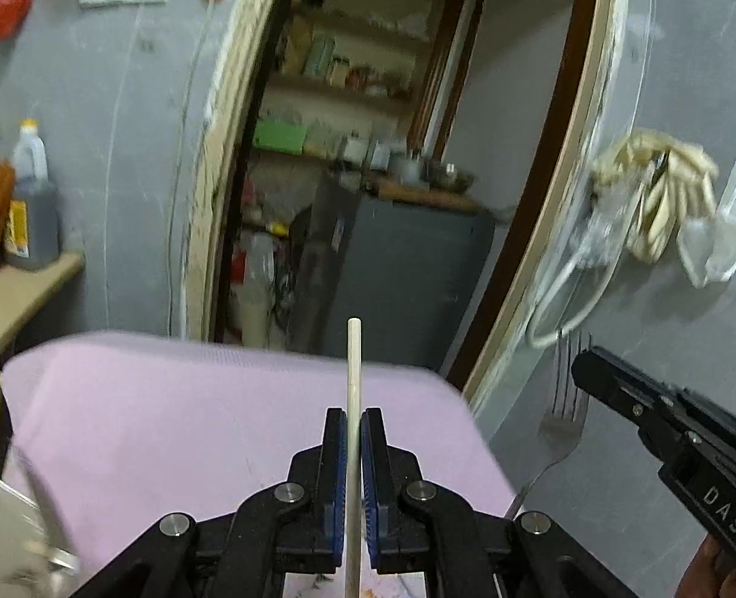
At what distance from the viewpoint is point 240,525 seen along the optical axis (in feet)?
0.20

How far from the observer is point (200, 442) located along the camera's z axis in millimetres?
292

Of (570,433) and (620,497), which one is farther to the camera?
(620,497)

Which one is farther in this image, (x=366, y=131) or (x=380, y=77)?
(x=366, y=131)

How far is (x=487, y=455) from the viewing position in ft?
1.24

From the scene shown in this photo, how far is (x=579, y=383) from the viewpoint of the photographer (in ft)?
0.47

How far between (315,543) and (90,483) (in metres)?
0.27

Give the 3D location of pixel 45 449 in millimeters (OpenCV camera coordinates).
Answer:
(-269, 120, 200)

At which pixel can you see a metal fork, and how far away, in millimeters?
[559, 435], 153 millimeters

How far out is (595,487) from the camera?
2.041 feet

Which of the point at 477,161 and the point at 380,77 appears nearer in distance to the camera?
the point at 477,161

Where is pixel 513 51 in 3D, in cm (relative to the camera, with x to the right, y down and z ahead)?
(58.2, -98.7, 114.0)

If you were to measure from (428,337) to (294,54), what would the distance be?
1472 millimetres

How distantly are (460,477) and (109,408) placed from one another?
0.35m

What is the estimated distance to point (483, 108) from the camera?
1.34 m

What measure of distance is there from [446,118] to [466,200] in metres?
0.71

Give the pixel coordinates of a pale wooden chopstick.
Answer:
(353, 363)

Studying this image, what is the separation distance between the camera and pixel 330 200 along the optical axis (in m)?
1.25

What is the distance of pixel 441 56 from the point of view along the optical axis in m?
1.57
